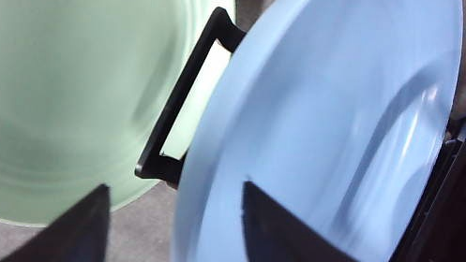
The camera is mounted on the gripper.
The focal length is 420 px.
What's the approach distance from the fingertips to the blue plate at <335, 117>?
8.4 centimeters from the fingertips.
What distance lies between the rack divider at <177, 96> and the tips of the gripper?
11.1 centimeters, roughly.
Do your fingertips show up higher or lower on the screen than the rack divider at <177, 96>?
In the photo, the fingertips appear lower than the rack divider at <177, 96>.
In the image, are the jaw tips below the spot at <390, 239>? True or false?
False.
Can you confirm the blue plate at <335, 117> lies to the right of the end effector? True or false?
true
